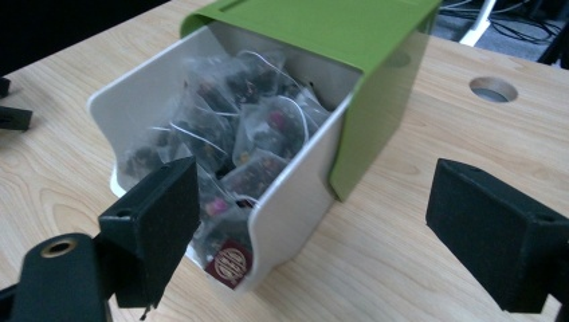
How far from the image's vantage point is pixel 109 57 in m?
0.429

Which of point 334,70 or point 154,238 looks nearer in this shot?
point 154,238

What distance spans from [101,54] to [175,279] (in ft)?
1.264

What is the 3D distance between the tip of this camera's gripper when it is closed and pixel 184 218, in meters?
0.048

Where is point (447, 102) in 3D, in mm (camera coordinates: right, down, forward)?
(184, -65, 327)

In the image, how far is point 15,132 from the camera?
1.082 ft

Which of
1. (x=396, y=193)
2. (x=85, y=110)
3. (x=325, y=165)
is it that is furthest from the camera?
(x=85, y=110)

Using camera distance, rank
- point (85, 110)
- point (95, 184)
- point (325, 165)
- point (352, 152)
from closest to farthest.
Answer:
point (325, 165), point (352, 152), point (95, 184), point (85, 110)

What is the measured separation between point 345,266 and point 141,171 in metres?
0.157

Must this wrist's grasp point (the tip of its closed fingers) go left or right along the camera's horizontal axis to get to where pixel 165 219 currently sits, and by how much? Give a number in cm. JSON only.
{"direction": "left", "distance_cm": 3.8}

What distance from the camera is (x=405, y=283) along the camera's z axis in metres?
0.205

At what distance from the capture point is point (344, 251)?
22.2cm

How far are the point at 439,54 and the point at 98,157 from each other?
0.433 meters

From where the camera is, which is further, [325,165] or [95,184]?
[95,184]

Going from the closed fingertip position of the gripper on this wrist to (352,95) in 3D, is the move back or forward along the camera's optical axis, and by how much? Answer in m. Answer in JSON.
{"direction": "forward", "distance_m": 0.038}

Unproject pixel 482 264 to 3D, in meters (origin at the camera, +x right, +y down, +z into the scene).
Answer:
(0.050, 0.027, 0.074)

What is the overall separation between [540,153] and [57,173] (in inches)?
18.41

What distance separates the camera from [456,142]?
0.287 m

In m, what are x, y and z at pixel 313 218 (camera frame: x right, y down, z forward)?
(0.021, 0.042, 0.213)

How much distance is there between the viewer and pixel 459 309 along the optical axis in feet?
0.633

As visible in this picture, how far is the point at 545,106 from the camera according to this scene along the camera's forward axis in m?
0.314

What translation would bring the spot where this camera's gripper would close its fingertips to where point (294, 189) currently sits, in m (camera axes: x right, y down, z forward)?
(-0.003, 0.008, 0.036)

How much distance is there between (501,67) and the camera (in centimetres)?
36.3

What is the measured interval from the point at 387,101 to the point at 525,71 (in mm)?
272

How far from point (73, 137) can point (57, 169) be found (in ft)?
0.148

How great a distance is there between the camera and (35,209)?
0.260 meters

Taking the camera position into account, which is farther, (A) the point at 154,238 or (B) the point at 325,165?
(B) the point at 325,165
